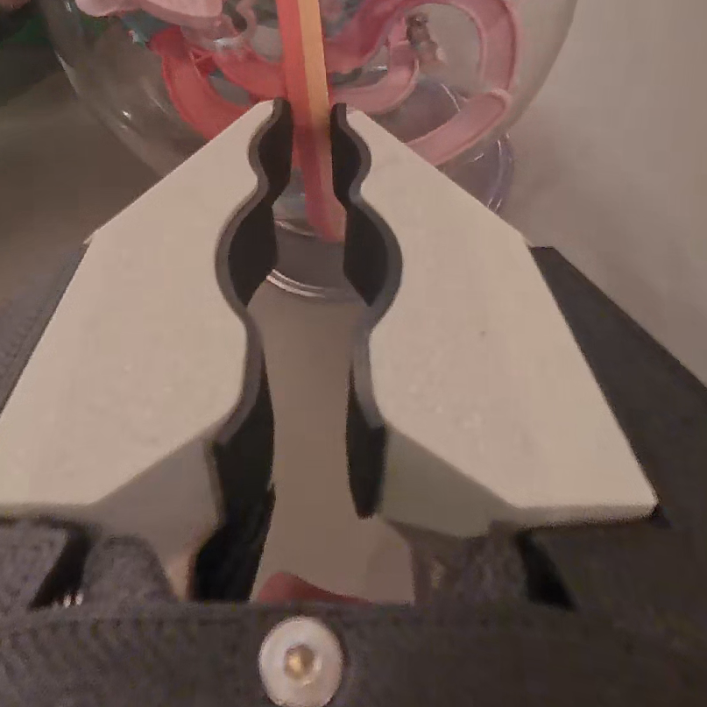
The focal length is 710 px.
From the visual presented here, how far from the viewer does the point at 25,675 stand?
0.054 metres

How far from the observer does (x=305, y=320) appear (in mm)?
252

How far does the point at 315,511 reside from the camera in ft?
0.719

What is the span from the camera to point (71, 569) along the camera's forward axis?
2.56 inches

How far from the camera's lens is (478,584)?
6.4 cm

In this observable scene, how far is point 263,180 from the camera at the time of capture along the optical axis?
4.05 inches

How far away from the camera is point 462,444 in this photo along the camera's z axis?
7.4 cm

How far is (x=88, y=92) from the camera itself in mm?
164

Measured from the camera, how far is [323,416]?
0.232 metres
